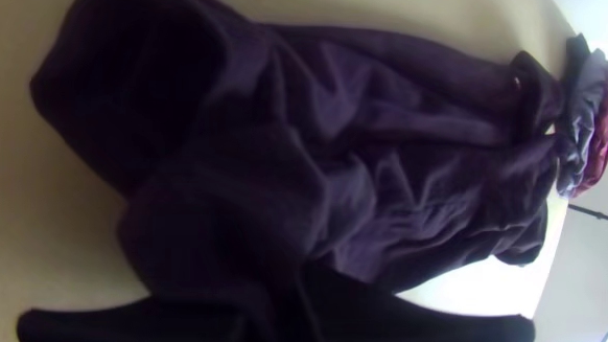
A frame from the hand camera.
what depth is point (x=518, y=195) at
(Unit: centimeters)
Seen from the camera, point (x=518, y=195) lies at a depth of 32.3 cm.

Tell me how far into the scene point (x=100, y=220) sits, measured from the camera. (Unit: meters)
Point (x=100, y=220) has a depth from the camera of 0.172 m.

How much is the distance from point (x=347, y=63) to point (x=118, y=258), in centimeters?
Point (x=347, y=63) and point (x=118, y=258) sit about 17.9 cm from each other.

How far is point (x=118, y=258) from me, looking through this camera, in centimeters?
Relative to the camera, point (x=118, y=258) sits at a depth of 18.1 cm.

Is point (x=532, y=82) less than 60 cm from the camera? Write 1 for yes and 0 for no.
1

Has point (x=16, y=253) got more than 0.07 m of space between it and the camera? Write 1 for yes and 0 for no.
1

